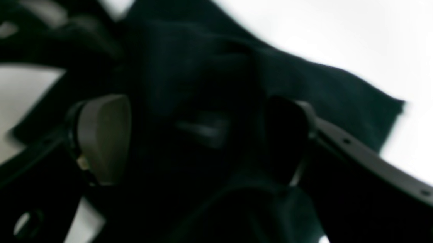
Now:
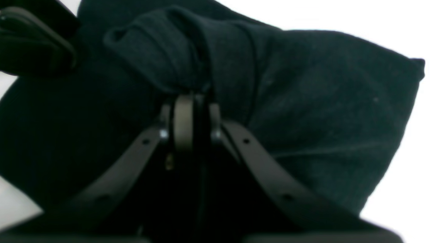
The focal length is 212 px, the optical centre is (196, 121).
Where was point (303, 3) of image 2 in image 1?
[307, 32]
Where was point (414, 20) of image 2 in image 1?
[397, 57]
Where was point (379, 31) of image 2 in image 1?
[368, 64]
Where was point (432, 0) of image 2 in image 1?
[414, 41]
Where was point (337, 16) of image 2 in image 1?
[334, 47]
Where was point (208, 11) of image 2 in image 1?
[227, 34]
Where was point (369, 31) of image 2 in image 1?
[359, 63]
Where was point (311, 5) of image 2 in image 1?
[314, 36]
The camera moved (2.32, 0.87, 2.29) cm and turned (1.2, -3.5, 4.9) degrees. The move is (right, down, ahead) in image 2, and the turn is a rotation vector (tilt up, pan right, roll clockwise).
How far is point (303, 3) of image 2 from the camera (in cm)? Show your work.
Same point in image 1: (307, 32)
Lens distortion: small
With the camera's turn undone = (307, 32) rotated by (-1.2, 3.5, -4.9) degrees = (315, 24)
Parallax in y = 24 - 3 = 21 px
Pixels from centre = 24 - 121 = -97 px
Depth = (focal length × move down - pixels from centre × move ahead) / parallax = (212 × 0.87 - (-97) × 2.29) / 21 = (184.44 - (-222.13)) / 21 = 406.57 / 21 = 19.4 cm
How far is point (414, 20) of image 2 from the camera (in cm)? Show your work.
Same point in image 1: (397, 57)
Lens distortion: too large to triangulate
Estimated depth ≈ 18.1 cm
